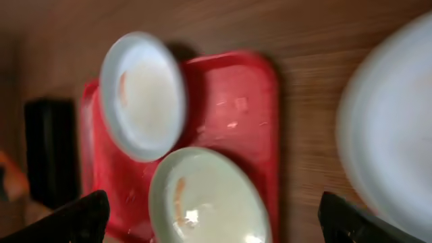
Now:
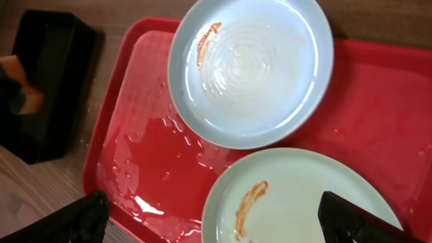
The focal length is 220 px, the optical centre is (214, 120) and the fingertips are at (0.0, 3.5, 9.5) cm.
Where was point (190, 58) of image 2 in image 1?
[118, 104]
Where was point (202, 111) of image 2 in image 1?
[136, 139]
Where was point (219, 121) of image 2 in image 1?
[147, 143]
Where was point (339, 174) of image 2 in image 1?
[217, 157]
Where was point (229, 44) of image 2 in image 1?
[135, 86]
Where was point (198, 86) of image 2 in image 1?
[130, 121]
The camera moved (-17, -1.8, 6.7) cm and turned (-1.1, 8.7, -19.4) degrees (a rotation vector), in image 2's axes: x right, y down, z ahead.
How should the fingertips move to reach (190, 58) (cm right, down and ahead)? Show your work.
In image 1: (118, 104)
Lens distortion: small
Without the rotation = (118, 104) rotated by (1.1, -8.7, 19.4) degrees = (88, 59)
Shift in x = 88 - 190 = -102 px
Pixels from centre = 88 - 214 = -126 px
Depth = (focal length * move right - pixels from centre * move ahead) / shift = (220 * (-17) - (-126) * 6.7) / (-102) = (-3740 - (-844.2)) / (-102) = -2895.8 / (-102) = 28.4 cm
Right of the camera = (x - centre x) * depth / focal length = (190 - 214) * 28.4 / 220 = -3.1 cm
Down from the camera = (y - centre y) * depth / focal length = (58 - 120) * 28.4 / 220 = -8.0 cm
Offset = (right, down, depth) - fingertips = (-3.1, -8.0, 28.4) - (0.0, 3.5, 9.5) = (-3.1, -11.5, 18.9) cm
Between the fingers? no
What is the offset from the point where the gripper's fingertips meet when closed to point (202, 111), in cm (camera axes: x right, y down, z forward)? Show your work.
In image 1: (136, 139)
Lens distortion: small
Without the rotation = (136, 139) rotated by (1.1, -8.7, 19.4) degrees = (95, 101)
Shift in x = 95 - 202 = -107 px
Pixels from centre = 95 - 214 = -119 px
Depth = (focal length * move right - pixels from centre * move ahead) / shift = (220 * (-17) - (-119) * 6.7) / (-107) = (-3740 - (-797.3)) / (-107) = -2942.7 / (-107) = 27.5 cm
Right of the camera = (x - centre x) * depth / focal length = (202 - 214) * 27.5 / 220 = -1.5 cm
Down from the camera = (y - centre y) * depth / focal length = (111 - 120) * 27.5 / 220 = -1.1 cm
Offset = (right, down, depth) - fingertips = (-1.5, -1.1, 27.5) - (0.0, 3.5, 9.5) = (-1.5, -4.6, 18.0) cm
Between the fingers? no
